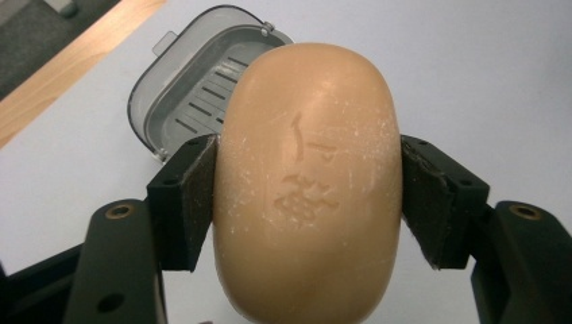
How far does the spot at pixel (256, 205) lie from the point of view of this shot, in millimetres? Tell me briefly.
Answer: The spot at pixel (256, 205) sits 82 mm from the camera.
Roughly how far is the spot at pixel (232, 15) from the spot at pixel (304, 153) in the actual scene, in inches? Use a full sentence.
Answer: The vector from the spot at pixel (232, 15) to the spot at pixel (304, 153) has a length of 6.9 in.
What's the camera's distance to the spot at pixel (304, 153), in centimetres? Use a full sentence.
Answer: The spot at pixel (304, 153) is at a depth of 8.2 cm.
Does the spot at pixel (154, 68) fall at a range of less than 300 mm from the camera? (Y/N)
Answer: Y
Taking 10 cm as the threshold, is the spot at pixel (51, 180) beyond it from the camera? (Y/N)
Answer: Y
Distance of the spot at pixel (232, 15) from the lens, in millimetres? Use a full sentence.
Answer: Looking through the camera, the spot at pixel (232, 15) is about 214 mm away.
